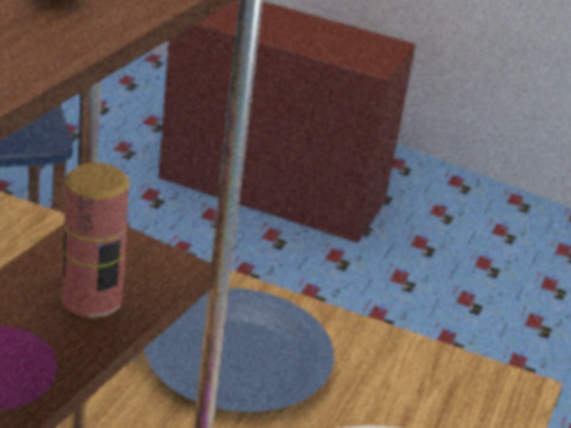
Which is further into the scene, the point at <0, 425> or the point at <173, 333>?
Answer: The point at <173, 333>.
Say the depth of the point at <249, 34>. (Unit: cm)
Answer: Around 108.9 cm.
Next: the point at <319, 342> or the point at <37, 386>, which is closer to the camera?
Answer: The point at <37, 386>.
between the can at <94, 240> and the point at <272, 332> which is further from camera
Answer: The point at <272, 332>.
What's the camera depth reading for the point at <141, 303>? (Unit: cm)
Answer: Around 117.4 cm.
